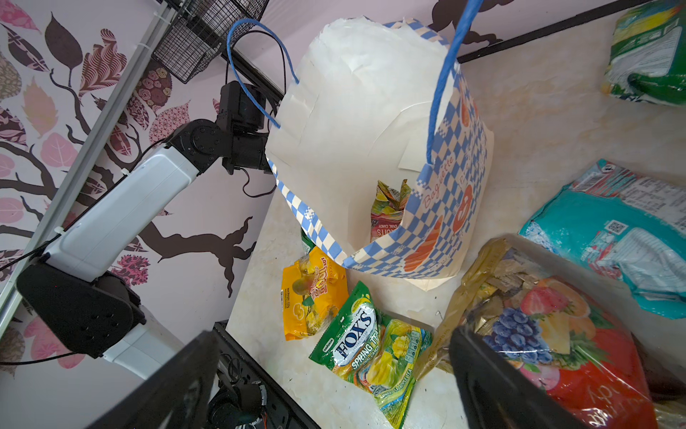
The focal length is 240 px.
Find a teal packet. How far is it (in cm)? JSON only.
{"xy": [611, 222], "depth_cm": 25.6}
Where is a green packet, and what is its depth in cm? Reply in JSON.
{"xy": [370, 347], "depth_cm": 38.2}
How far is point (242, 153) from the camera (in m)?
0.410
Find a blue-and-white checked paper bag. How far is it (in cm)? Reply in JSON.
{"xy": [348, 139], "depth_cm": 46.1}
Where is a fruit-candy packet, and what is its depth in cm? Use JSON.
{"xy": [315, 282], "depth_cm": 46.7}
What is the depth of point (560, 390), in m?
0.227
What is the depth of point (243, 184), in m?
0.792
